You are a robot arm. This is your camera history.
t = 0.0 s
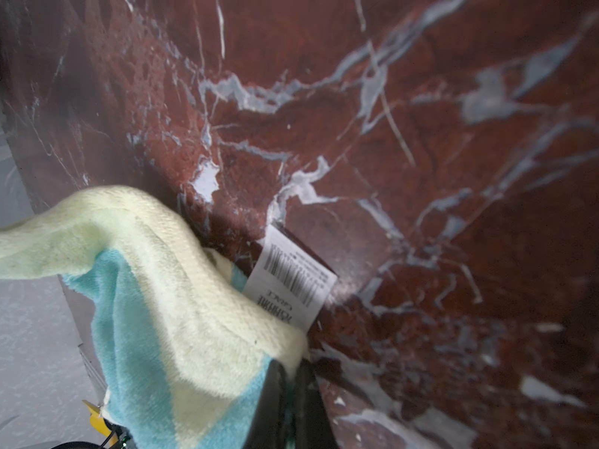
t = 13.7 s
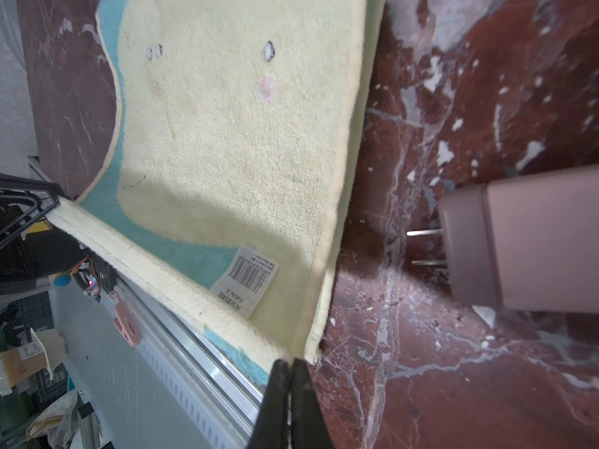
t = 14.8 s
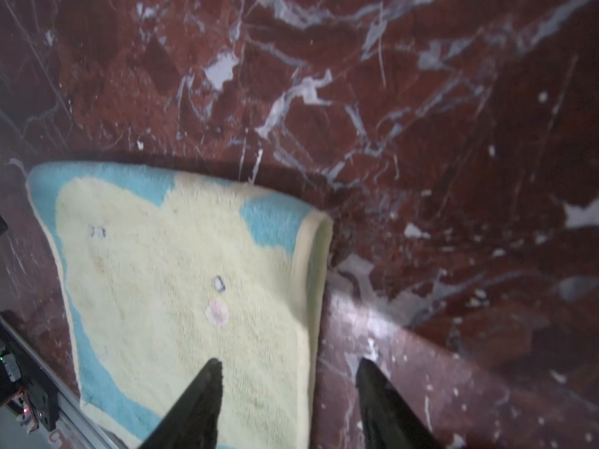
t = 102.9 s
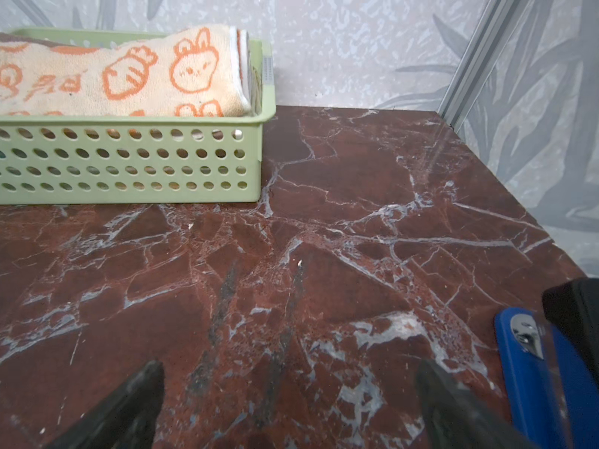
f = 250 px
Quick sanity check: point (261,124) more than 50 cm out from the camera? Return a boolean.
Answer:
False
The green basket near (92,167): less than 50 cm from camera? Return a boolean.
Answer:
True
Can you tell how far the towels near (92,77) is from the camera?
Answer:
20.7 cm
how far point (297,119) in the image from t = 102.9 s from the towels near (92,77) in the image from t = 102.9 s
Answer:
23.8 cm
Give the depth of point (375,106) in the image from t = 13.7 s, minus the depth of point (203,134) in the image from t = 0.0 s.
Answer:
2.5 cm
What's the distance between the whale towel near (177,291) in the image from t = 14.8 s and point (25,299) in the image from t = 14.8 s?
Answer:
30.0 cm
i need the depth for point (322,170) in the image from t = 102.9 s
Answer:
29.4 cm
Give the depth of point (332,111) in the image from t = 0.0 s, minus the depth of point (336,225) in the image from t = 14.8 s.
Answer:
-5.1 cm
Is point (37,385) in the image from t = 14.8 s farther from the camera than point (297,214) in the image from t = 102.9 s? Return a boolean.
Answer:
True
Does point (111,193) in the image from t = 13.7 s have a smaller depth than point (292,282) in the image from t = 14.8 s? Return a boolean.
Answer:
False
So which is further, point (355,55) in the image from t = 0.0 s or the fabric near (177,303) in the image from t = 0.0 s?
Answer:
The fabric near (177,303) in the image from t = 0.0 s
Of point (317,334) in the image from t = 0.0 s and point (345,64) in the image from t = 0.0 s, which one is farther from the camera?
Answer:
Point (317,334) in the image from t = 0.0 s
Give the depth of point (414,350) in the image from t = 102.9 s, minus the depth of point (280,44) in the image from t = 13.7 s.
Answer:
3.5 cm
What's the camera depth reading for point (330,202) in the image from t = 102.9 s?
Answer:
26.1 cm
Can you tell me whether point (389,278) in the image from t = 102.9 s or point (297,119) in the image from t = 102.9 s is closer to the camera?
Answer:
Point (389,278) in the image from t = 102.9 s
